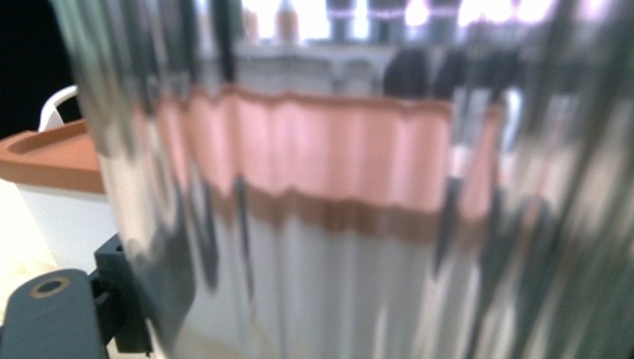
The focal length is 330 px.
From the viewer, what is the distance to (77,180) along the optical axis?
0.487ft

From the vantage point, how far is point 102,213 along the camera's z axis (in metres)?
0.16

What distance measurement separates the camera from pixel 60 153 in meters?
0.18

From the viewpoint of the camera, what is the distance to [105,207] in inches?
6.11

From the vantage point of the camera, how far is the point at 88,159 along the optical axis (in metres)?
0.17

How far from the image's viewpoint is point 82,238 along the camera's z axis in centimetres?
17.2

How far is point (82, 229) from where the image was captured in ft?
0.55

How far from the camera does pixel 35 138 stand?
0.611 feet

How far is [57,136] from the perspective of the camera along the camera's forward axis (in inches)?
7.77
